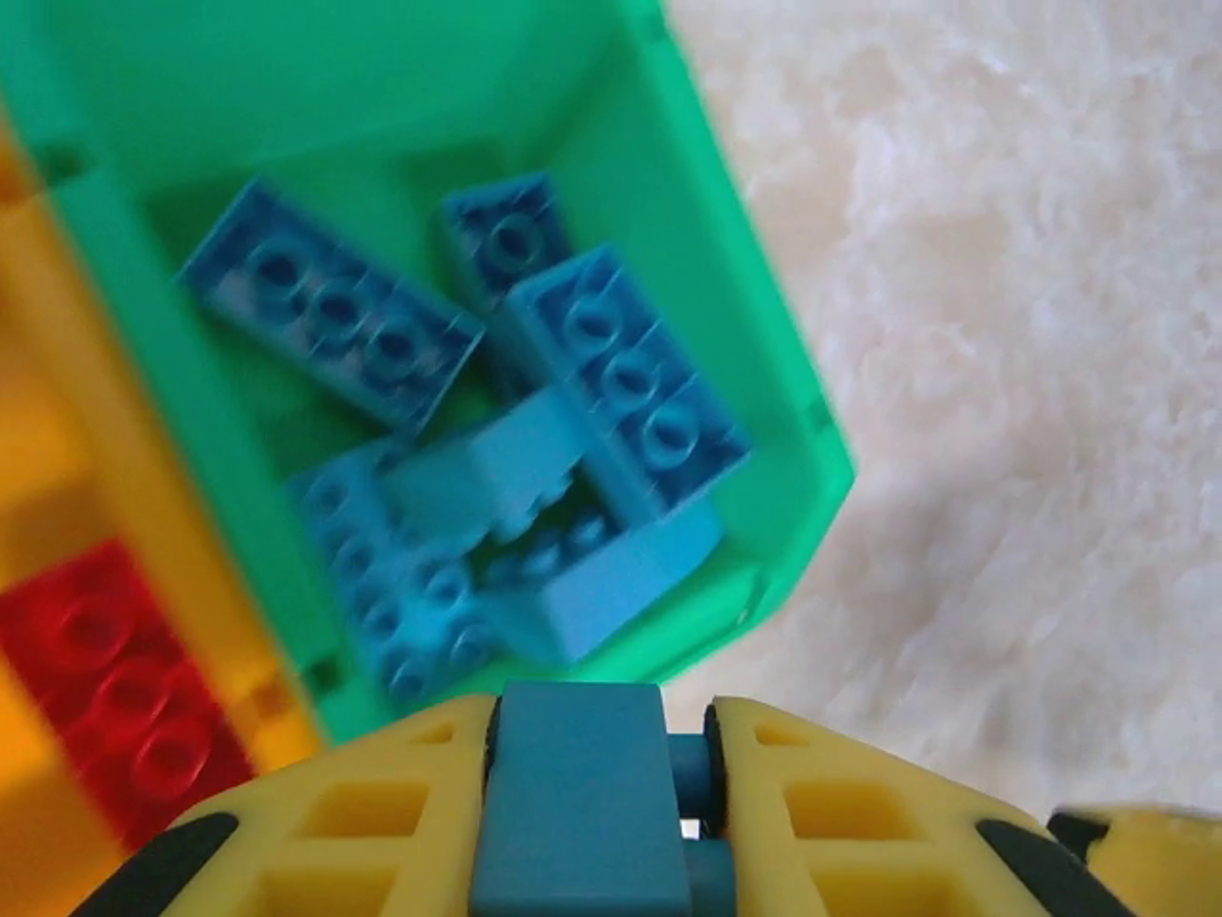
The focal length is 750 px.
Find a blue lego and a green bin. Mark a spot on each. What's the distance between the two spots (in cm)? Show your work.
Blue lego: at (573, 820), depth ~ 6.7 cm
Green bin: at (793, 411), depth ~ 16.6 cm
Gap in the image plane ~ 6.3 cm
Depth gap = 16.6 - 6.7 = 9.9 cm
Total distance = sqrt(gap in the image plane**2 + depth gap**2) = sqrt(6.3**2 + 9.9**2) = 11.7 cm
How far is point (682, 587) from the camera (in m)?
0.20
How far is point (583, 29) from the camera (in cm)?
16.6
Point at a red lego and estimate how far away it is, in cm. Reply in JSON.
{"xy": [115, 698], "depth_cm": 15.9}
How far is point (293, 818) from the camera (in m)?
0.06
